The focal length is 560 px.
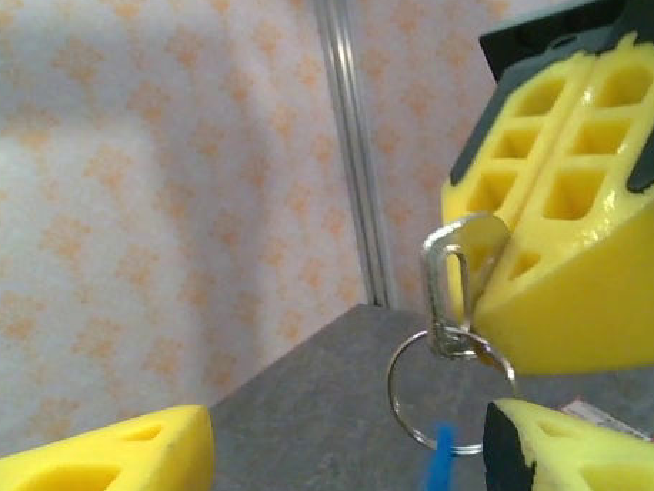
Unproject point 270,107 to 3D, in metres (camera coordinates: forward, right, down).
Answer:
(0.826, -0.083, -0.204)

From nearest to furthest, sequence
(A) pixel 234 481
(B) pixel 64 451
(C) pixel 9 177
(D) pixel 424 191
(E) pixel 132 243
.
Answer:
(B) pixel 64 451, (C) pixel 9 177, (A) pixel 234 481, (E) pixel 132 243, (D) pixel 424 191

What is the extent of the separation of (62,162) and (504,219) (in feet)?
2.002

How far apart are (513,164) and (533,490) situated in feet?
0.207

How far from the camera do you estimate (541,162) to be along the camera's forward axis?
106 mm

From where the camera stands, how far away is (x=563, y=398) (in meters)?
0.650

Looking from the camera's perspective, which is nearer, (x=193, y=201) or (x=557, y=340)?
(x=557, y=340)

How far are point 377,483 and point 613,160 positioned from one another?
55.3 cm

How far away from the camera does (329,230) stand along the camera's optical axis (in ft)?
3.094

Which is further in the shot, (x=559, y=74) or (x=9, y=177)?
(x=9, y=177)

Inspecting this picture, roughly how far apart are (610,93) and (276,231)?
0.762 meters

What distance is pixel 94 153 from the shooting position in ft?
2.101

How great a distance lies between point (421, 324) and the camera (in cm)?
88.2

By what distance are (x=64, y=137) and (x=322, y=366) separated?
45.8cm

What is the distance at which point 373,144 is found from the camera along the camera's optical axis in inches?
36.94

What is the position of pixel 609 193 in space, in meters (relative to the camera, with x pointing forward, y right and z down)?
(0.089, 0.046, -0.008)

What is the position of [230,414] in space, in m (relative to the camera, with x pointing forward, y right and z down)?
(0.747, -0.126, 0.221)

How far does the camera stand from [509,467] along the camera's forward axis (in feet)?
0.263

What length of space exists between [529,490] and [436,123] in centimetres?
81.8

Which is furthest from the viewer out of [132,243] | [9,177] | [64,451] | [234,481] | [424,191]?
[424,191]

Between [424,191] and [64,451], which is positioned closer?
[64,451]

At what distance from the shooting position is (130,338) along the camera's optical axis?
69.1 centimetres

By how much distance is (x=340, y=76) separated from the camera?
2.950 feet
